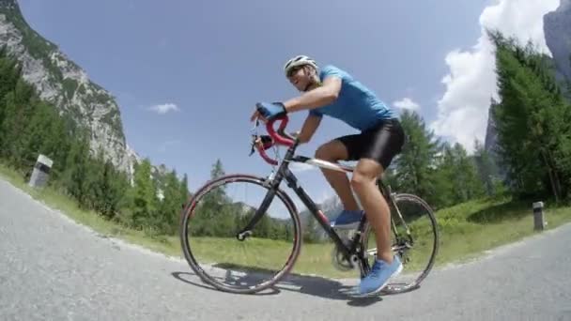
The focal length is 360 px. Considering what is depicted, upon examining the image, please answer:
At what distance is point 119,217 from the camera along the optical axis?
8.58m

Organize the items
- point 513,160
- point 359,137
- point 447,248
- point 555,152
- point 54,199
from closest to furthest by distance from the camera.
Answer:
1. point 359,137
2. point 54,199
3. point 447,248
4. point 555,152
5. point 513,160

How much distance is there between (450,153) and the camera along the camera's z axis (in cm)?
6412

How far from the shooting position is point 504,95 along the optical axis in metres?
30.9

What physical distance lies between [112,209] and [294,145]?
8590mm

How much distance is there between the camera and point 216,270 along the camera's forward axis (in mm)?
3682

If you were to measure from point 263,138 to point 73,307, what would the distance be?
2.06 m

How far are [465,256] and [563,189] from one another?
30474mm

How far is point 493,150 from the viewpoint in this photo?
39.3m

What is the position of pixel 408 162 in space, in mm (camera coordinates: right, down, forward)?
(16284, 310, 47344)

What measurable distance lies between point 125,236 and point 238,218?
7.69ft

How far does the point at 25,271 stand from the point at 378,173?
113 inches

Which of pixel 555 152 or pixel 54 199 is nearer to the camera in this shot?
pixel 54 199

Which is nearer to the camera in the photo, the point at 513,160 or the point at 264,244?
the point at 264,244

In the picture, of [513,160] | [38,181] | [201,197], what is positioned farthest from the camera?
[513,160]

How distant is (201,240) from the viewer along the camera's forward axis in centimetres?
366

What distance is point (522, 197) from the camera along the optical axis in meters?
34.2

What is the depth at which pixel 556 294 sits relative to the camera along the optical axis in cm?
270

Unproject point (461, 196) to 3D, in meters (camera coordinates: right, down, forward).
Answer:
(31.63, 6.50, 64.50)

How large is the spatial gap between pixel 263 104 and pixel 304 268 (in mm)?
3196

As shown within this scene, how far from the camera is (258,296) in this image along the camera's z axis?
3059 mm

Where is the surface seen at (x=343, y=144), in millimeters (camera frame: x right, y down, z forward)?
(625, -178, 3885)

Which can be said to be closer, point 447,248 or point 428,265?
point 428,265
